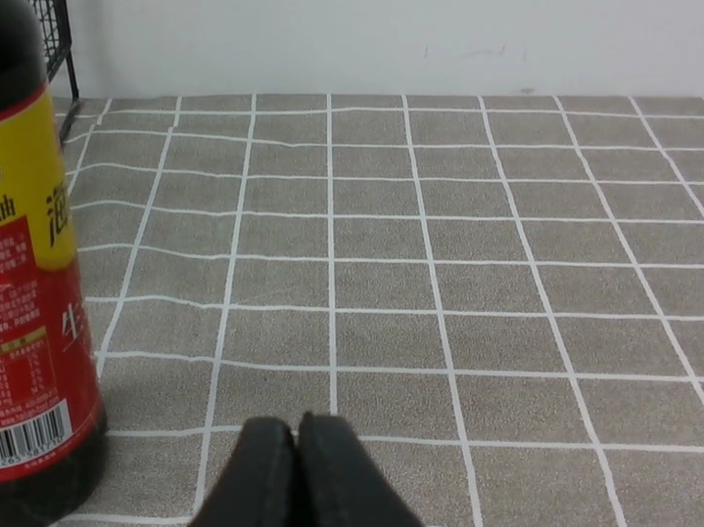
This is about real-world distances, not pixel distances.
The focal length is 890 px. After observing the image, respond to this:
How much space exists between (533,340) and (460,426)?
0.06 m

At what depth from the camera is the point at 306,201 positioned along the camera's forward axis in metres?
0.48

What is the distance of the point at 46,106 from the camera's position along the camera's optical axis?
0.24m

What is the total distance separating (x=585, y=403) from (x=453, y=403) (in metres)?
0.05

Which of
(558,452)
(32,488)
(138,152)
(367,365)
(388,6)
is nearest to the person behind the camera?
(32,488)

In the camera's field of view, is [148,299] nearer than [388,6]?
Yes

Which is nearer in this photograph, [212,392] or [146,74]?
[212,392]

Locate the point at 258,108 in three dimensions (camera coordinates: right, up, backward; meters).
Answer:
(-0.060, 0.101, -0.570)

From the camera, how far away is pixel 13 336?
24.9 cm

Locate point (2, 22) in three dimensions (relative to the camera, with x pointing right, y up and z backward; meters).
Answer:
(-0.087, 0.060, -0.215)

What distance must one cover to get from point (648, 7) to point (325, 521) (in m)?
0.54

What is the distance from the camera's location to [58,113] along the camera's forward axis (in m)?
0.55

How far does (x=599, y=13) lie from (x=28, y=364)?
436 mm

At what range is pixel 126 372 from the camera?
1.191 feet

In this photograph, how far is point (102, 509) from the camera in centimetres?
30.6

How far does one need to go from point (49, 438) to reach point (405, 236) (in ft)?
0.75

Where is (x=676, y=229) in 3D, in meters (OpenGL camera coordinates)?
(0.164, 0.018, -0.473)

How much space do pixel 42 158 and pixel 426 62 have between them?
1.245 ft

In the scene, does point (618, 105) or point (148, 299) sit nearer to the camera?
point (148, 299)

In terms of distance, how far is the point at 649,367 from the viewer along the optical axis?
38.6cm

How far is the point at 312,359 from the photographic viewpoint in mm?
377

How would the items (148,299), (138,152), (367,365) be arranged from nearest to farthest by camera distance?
(367,365), (148,299), (138,152)

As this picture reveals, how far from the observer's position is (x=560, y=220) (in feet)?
1.56
